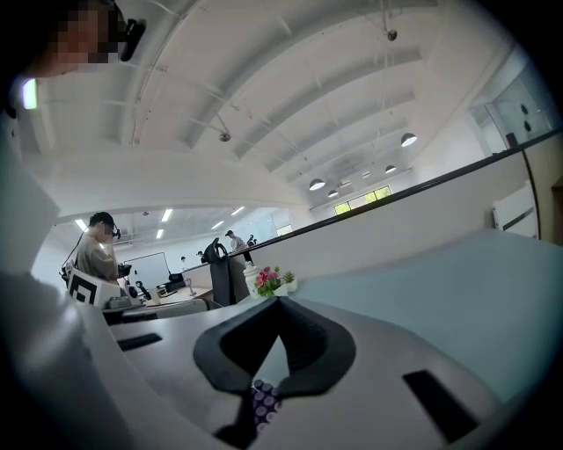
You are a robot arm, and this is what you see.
<question>From the camera, how far is pixel (176, 235), in m?</question>
<answer>~4.76m</answer>
<question>Is it pixel (251, 186) or pixel (346, 169) that's farther from the camera?</question>
<answer>pixel (346, 169)</answer>
<question>Report the depth value at pixel (332, 172). Report lengths in m.</question>
<answer>~5.60m</answer>
<question>camera to pixel (306, 143) distance pls
Report lengths in m.</question>
<answer>~3.72m</answer>
<question>Can you tell how far pixel (279, 143) is from the camera, in m?</question>
<answer>~3.47m</answer>
<question>Please tell me the depth of pixel (298, 254) as seen from the camera. Report lengths in m.</question>
<answer>~0.67m</answer>
<question>What's the as-the-crow-flies distance from pixel (332, 172) to pixel (251, 186), in m?</question>
<answer>~4.01m</answer>
